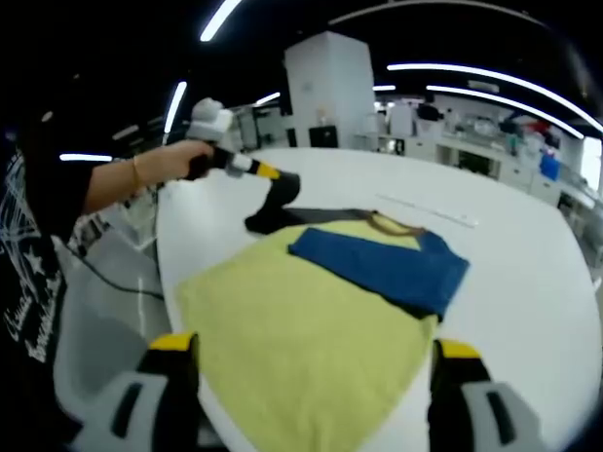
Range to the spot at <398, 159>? About 96.8 cm
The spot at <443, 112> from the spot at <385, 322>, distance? About 599.6 cm
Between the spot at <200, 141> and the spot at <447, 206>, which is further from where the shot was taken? The spot at <447, 206>
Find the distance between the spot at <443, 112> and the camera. About 381.1 cm
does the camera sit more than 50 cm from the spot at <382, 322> No
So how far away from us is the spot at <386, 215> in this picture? About 44.8 cm
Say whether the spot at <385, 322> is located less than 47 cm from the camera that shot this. Yes
